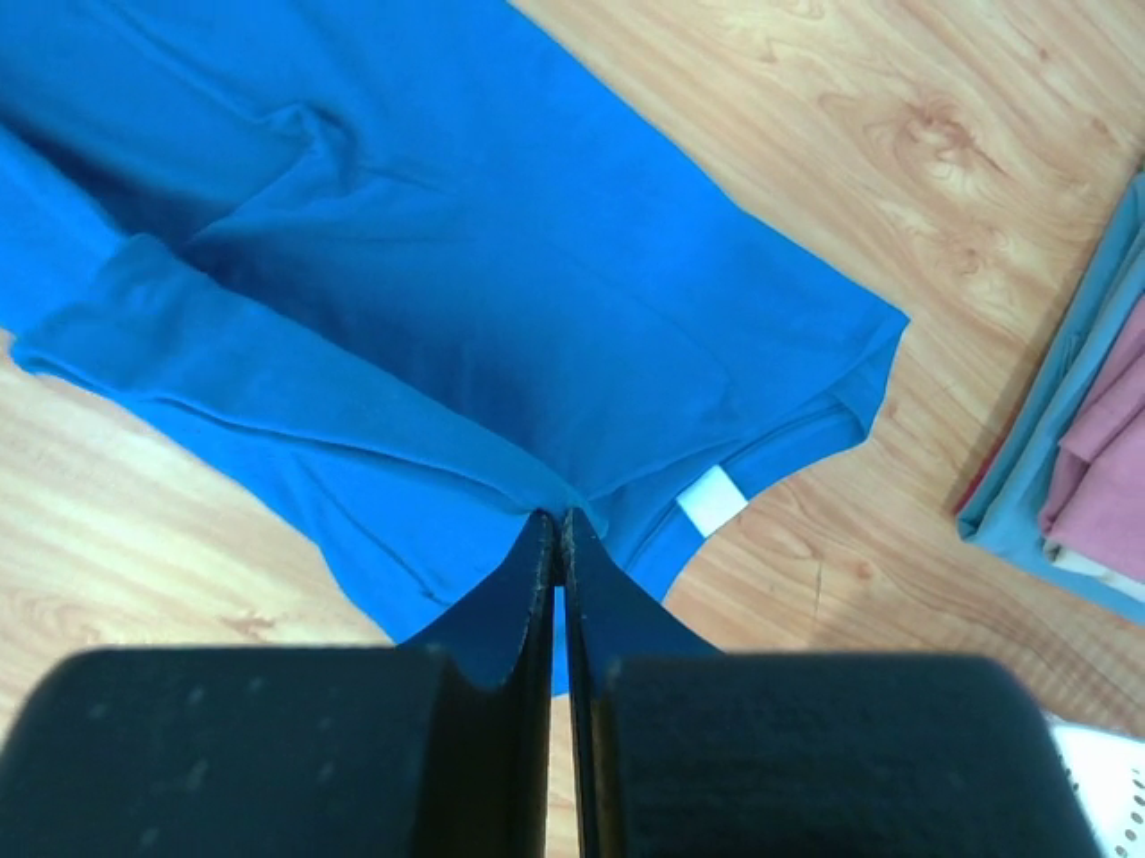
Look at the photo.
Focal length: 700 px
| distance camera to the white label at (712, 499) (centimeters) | 31.6 |
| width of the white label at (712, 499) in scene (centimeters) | 2.5 |
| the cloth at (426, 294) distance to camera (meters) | 0.284 |
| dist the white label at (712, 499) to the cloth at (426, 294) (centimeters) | 15.5 |
